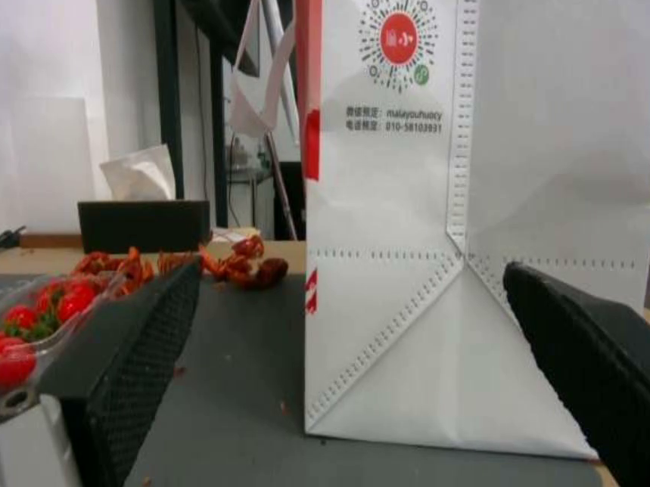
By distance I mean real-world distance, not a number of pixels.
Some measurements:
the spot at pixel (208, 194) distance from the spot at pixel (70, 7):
595 mm
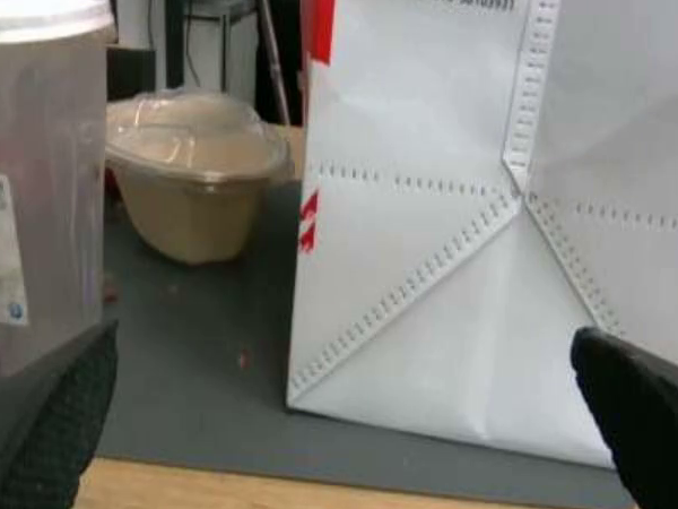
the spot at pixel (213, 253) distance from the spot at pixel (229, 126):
125 mm
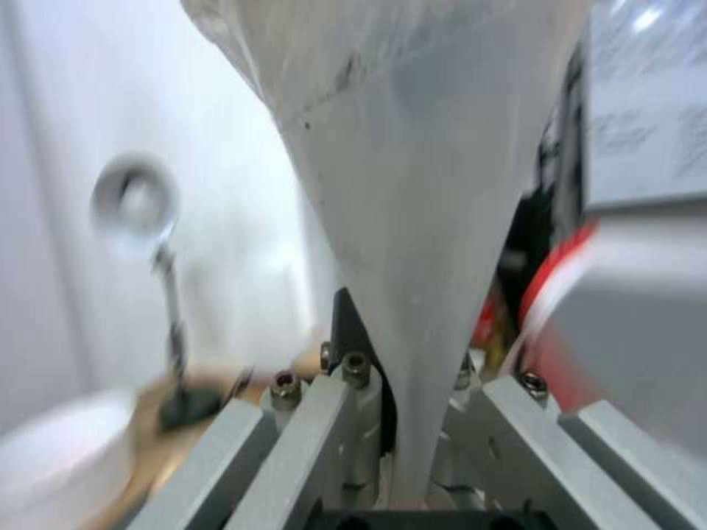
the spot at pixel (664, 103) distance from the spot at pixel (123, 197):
2476 mm
